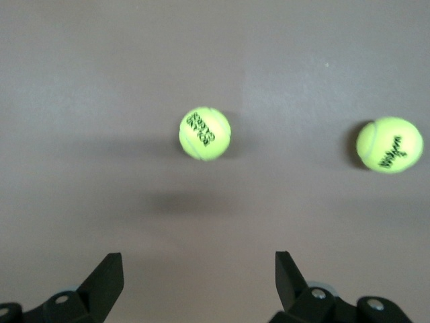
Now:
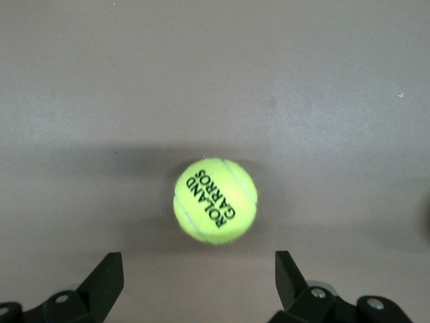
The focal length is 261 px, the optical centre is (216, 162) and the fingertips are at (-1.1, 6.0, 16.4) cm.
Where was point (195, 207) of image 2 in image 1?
[192, 134]
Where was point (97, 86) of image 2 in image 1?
[127, 64]
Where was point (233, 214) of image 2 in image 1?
[213, 137]
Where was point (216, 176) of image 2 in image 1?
[203, 115]
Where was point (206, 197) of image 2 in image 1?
[197, 127]
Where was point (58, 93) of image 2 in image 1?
[100, 72]
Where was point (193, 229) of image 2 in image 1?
[191, 148]
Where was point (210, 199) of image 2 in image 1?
[200, 128]
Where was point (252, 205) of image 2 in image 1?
[227, 136]
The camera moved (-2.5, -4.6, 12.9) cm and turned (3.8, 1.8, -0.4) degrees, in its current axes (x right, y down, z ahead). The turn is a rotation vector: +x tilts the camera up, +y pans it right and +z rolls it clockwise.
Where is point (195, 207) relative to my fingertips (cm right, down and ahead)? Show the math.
In image 1: (192, 134)
Lens distortion: small
With the camera's turn undone = (192, 134) rotated by (-3.8, -1.8, 0.4) degrees = (184, 151)
Shift in y = 151 - 207 = -56 px
Pixels from centre = 151 - 162 = -11 px
Depth = (focal length · move down - pixels from centre · move ahead) / shift = (261 · (-4.6) - (-11) · 12.9) / (-56) = (-1200.6 - (-141.9)) / (-56) = -1058.7 / (-56) = 18.9 cm
Right of the camera = (x - centre x) · depth / focal length = (195 - 216) · 18.9 / 261 = -1.5 cm
Down from the camera = (y - centre y) · depth / focal length = (207 - 162) · 18.9 / 261 = 3.3 cm
Offset = (right, down, depth) - fingertips = (-1.5, 3.3, 18.9) - (-1.1, 6.0, 16.4) = (-0.4, -2.7, 2.5) cm
Between the fingers? no
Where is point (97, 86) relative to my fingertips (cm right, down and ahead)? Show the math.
In image 1: (127, 64)
Lens distortion: small, but the parallax is too slight for a reliable depth
Estimated depth ≈ 24.4 cm
Right of the camera = (x - centre x) · depth / focal length = (97 - 216) · 24.4 / 261 = -11.1 cm
Down from the camera = (y - centre y) · depth / focal length = (86 - 162) · 24.4 / 261 = -7.1 cm
Offset = (right, down, depth) - fingertips = (-11.1, -7.1, 24.4) - (-1.1, 6.0, 16.4) = (-10.0, -13.1, 8.0) cm
Between the fingers? no
